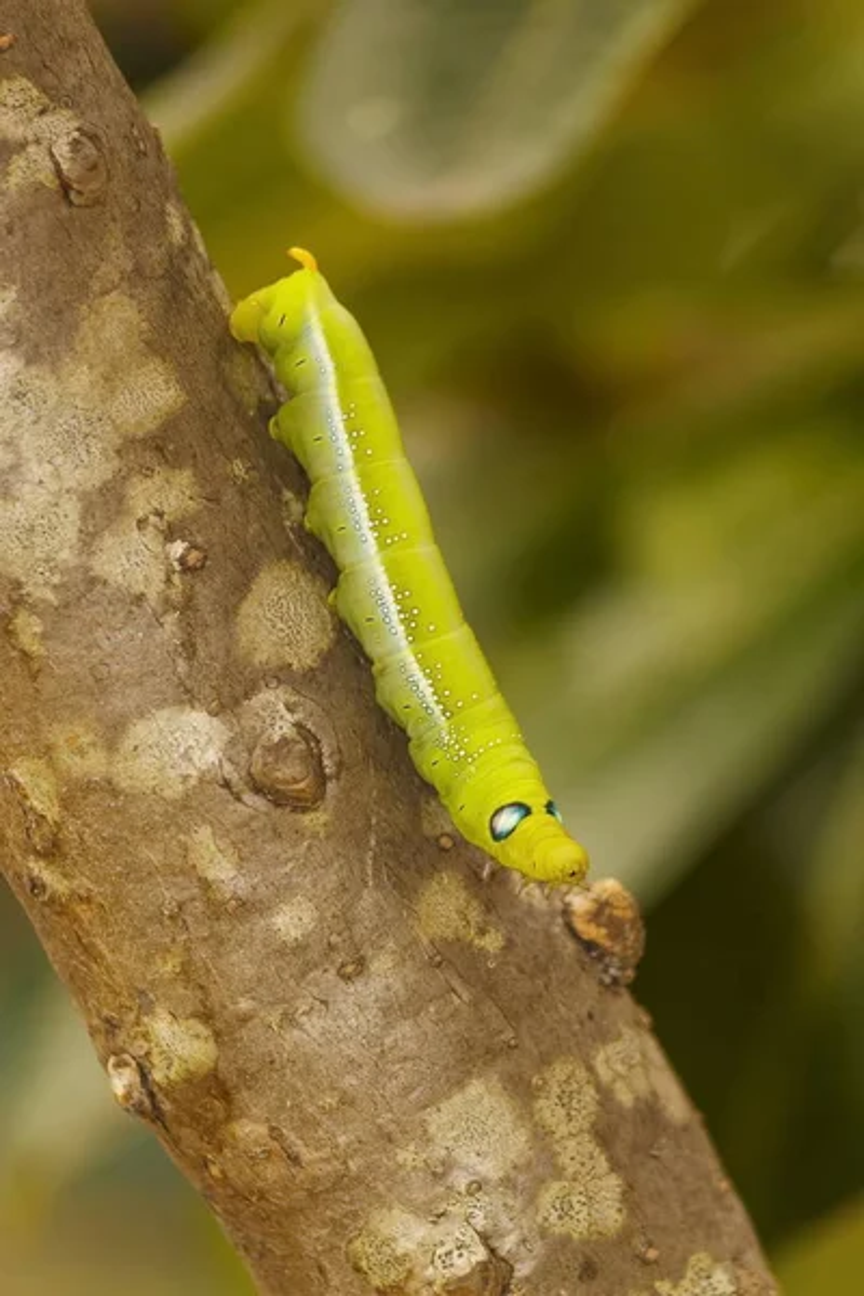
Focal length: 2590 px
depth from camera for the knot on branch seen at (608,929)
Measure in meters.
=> About 0.271 meters.
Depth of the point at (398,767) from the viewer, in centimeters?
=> 25.9 centimeters.
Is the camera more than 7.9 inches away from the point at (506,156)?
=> yes
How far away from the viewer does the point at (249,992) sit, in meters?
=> Roughly 0.249 meters from the viewpoint.
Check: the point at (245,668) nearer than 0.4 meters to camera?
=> yes
